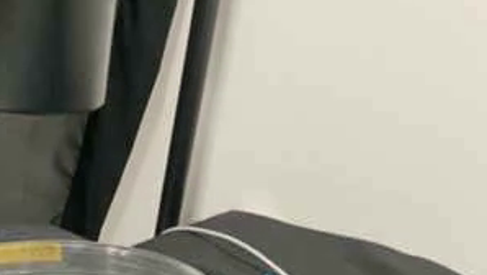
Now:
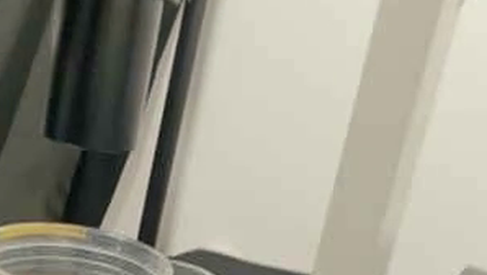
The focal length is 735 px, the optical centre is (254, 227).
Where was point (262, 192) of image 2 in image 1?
[305, 138]
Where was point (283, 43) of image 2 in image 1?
out of view
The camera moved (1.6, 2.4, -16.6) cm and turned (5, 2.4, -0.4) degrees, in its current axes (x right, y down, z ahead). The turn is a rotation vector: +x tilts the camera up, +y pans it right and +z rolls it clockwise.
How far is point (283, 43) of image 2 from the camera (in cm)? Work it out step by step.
In image 1: out of view, so can't triangulate
Estimated depth ~ 118.3 cm
